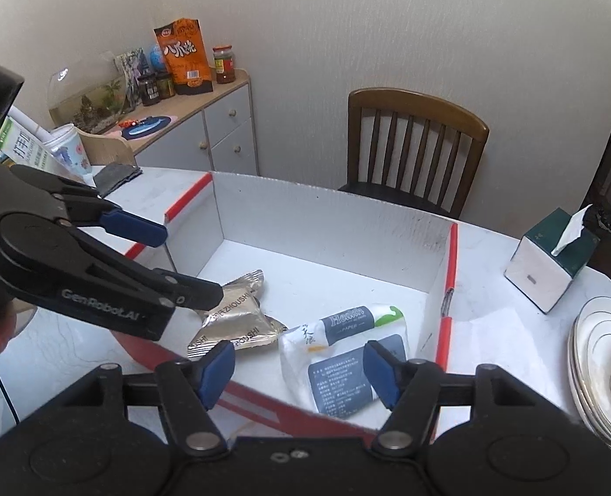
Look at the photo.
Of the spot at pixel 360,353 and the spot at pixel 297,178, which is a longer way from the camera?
the spot at pixel 297,178
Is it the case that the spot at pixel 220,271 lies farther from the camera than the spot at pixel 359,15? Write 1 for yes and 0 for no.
0
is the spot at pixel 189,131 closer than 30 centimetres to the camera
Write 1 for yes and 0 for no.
0
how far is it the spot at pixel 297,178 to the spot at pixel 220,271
around 94.1 centimetres
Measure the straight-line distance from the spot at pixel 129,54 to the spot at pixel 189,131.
around 42.5 centimetres
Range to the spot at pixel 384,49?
around 85.6 centimetres
